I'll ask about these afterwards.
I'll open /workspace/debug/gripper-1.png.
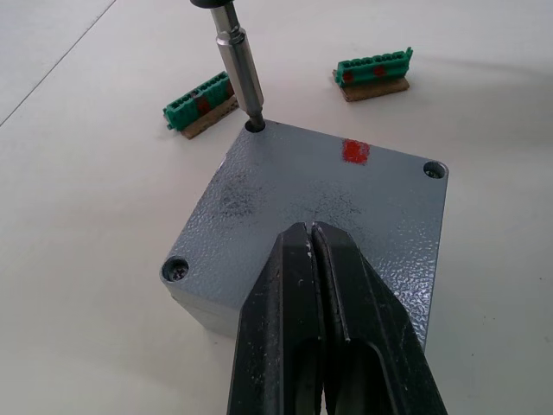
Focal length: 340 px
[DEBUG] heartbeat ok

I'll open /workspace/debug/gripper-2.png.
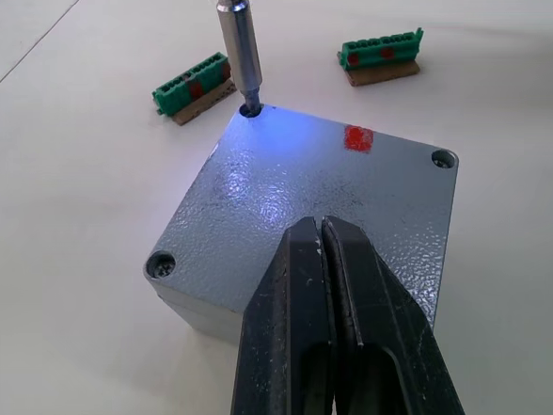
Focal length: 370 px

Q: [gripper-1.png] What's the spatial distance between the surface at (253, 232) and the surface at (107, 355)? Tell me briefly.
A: Around 77 millimeters.
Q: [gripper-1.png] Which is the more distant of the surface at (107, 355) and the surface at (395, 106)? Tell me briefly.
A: Looks like the surface at (395, 106).
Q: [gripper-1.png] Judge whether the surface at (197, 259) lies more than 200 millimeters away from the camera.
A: No
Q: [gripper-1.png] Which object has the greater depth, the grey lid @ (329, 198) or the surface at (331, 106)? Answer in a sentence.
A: That's the surface at (331, 106).
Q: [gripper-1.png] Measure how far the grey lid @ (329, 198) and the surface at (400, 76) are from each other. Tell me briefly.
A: Looks like 136 millimeters.
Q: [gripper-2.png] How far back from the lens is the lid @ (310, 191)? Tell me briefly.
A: Estimated at 100 millimeters.
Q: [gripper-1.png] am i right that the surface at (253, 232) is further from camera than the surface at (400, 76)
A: No
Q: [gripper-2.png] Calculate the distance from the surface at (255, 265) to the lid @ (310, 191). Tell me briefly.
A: 27 millimeters
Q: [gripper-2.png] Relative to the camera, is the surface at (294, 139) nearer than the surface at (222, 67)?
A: Yes
